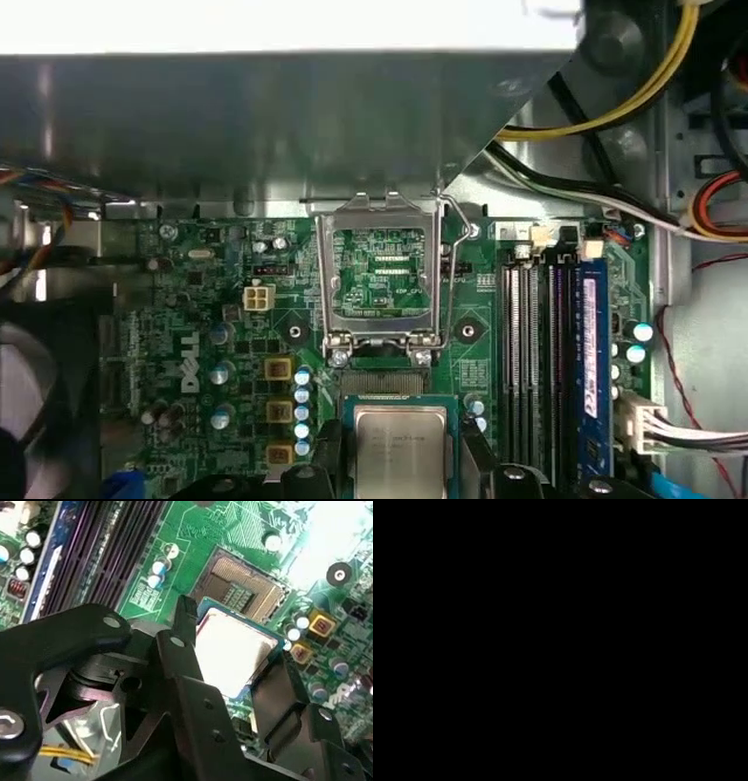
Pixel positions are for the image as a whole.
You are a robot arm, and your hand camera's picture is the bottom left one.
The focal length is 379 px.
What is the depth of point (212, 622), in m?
0.140
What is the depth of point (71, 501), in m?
0.145
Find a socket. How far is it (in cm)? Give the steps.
Location: (240, 582)
Opposite edges: (203, 570), (274, 610)
Apparent size = √((274 - 203)² + (610 - 570)²) = 81 px
True size ≈ 4.1 cm
Depth = focal length · true size / apparent size = 379 · 4.1 / 81 = 19.2 cm
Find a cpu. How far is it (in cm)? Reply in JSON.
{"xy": [233, 646], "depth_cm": 14.5}
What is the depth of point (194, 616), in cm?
13.4
